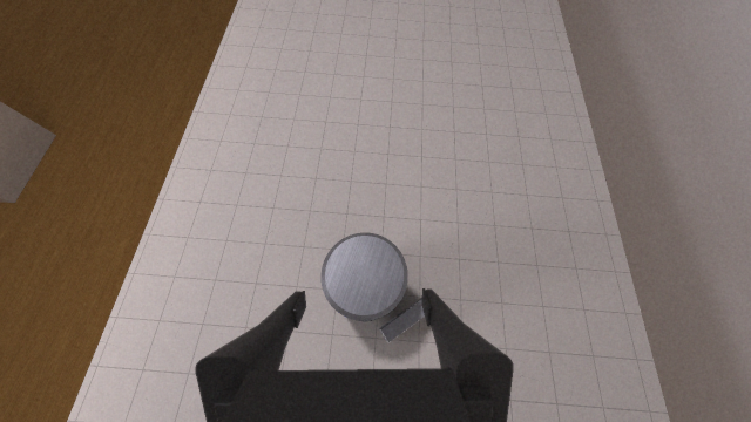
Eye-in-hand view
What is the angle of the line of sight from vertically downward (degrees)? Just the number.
22
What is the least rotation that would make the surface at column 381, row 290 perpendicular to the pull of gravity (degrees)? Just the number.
0
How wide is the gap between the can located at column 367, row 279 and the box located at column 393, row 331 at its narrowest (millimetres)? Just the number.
9
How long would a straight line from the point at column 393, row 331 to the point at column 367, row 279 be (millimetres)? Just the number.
85
